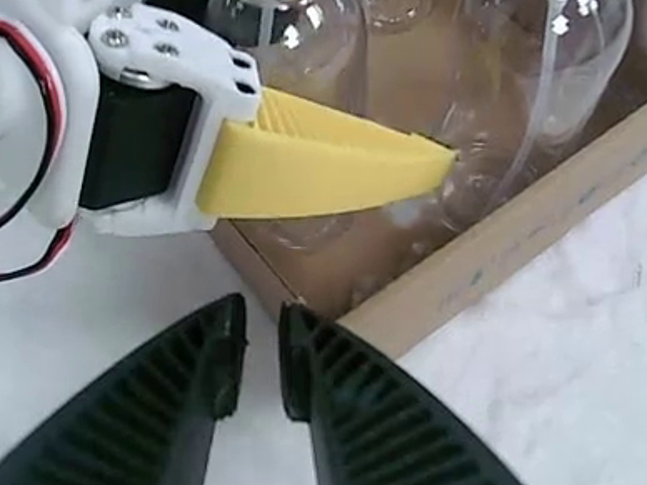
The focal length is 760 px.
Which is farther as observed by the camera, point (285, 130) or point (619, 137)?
point (619, 137)

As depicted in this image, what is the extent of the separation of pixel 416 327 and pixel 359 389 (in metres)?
0.13

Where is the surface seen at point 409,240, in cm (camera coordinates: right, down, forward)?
(3.0, -0.1, 26.8)

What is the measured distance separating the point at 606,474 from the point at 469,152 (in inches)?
4.37

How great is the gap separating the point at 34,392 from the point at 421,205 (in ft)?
0.48

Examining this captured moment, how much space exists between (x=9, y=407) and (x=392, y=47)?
0.649 feet

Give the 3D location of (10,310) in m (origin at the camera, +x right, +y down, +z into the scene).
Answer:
(-0.109, 0.024, 0.259)

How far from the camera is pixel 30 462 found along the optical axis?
91 millimetres

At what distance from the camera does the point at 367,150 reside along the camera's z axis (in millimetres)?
174

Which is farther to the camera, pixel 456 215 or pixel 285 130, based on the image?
pixel 456 215

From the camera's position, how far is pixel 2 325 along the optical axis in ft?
0.84

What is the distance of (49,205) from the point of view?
0.15m

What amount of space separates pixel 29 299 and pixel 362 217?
0.399 feet

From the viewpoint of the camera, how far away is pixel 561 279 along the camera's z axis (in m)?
0.26

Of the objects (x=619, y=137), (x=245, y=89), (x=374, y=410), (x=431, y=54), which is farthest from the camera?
(x=431, y=54)

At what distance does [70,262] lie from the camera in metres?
0.27

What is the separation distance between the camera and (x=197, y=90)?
153 millimetres

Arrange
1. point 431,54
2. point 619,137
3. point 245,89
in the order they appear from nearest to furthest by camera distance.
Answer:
point 245,89 < point 619,137 < point 431,54

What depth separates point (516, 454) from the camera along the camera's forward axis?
23.3 cm

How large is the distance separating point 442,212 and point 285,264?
5.9cm

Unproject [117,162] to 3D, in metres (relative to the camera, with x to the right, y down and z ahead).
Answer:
(-0.043, -0.017, 0.156)

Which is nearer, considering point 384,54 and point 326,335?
point 326,335

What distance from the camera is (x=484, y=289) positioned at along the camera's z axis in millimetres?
254
